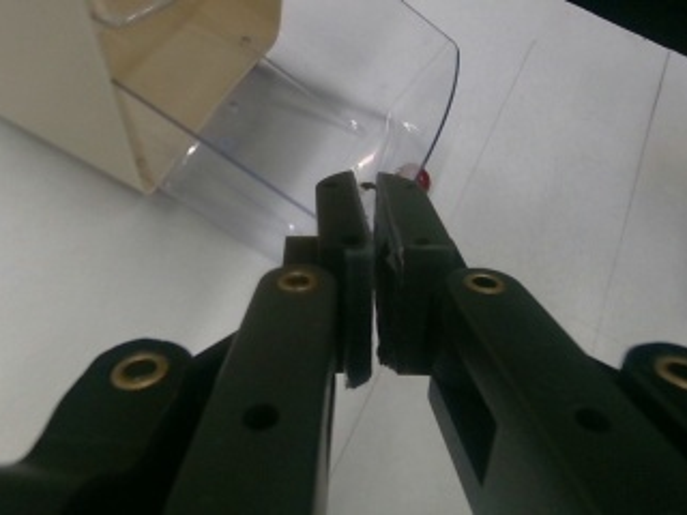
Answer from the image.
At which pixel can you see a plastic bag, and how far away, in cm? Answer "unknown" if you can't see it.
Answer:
unknown
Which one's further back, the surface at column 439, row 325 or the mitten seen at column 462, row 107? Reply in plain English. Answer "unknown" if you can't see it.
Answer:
unknown
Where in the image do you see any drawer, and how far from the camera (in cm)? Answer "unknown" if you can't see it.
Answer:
column 308, row 119, 25.7 centimeters
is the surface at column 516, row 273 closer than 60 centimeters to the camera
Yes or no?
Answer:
yes
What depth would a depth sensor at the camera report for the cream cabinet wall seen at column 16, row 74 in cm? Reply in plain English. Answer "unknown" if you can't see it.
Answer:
The camera is 16.5 centimeters from the cream cabinet wall seen at column 16, row 74.
